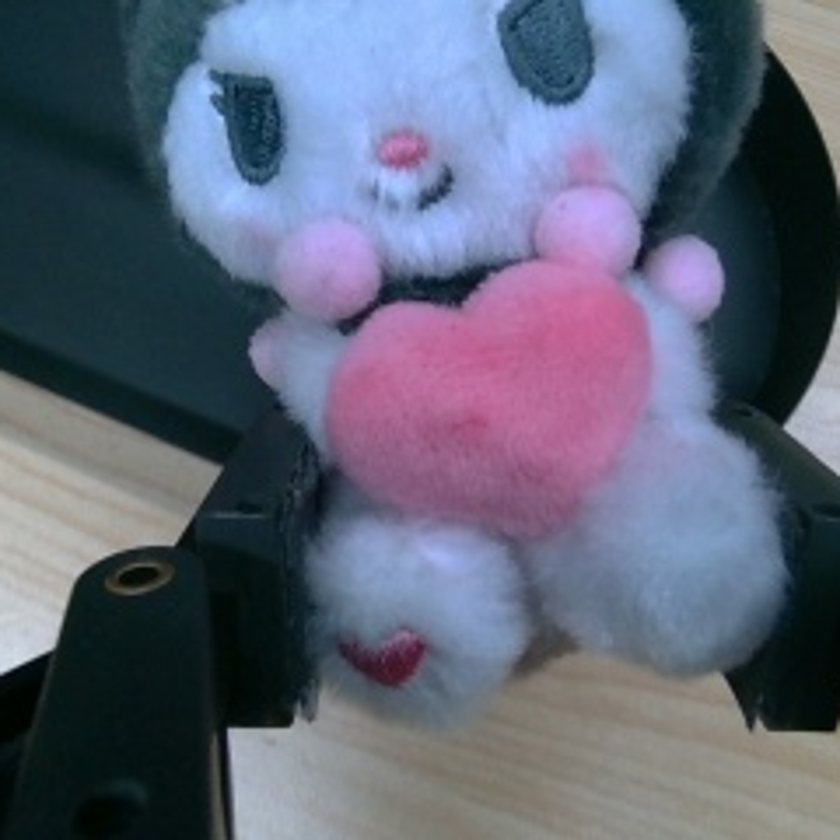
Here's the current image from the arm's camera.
> Ignore everything else; how wide is the pink heart near [488, 393]?
2.8 cm
